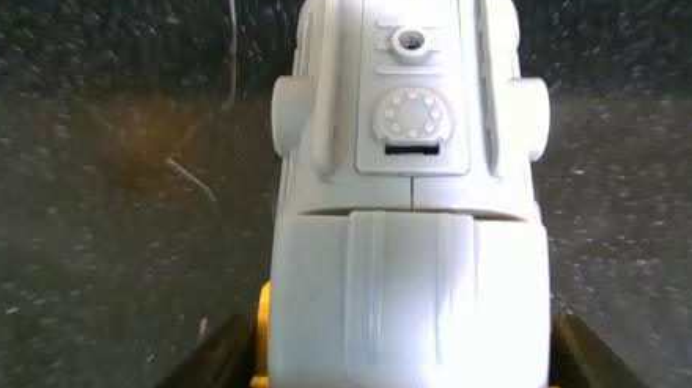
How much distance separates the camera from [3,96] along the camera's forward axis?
205 millimetres

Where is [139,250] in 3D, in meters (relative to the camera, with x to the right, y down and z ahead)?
(-0.072, 0.020, 0.183)

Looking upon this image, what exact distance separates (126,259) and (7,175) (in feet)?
0.191

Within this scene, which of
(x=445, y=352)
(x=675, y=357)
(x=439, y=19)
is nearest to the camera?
(x=445, y=352)

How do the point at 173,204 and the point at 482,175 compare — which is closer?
the point at 482,175

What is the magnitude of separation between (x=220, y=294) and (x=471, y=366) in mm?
124

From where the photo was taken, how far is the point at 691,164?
0.625ft

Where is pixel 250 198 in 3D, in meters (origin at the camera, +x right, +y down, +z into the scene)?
(-0.034, 0.002, 0.188)

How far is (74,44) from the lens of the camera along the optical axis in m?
0.213

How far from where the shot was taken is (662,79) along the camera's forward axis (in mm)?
203

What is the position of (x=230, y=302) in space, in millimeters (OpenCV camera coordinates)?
(-39, 37, 176)

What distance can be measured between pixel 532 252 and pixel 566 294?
116mm

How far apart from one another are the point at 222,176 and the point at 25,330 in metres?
0.082

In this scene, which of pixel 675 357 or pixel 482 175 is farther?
pixel 675 357

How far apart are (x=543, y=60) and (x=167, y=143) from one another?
15.4 centimetres

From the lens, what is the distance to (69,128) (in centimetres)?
20.0

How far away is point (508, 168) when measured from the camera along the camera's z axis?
0.079m

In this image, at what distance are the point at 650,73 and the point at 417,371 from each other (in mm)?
194

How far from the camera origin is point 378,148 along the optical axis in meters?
0.082

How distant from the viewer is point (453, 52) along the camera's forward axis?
8.9cm

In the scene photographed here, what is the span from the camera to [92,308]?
176mm

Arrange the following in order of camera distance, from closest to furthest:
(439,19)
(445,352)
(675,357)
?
1. (445,352)
2. (439,19)
3. (675,357)

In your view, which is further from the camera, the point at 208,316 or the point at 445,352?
the point at 208,316
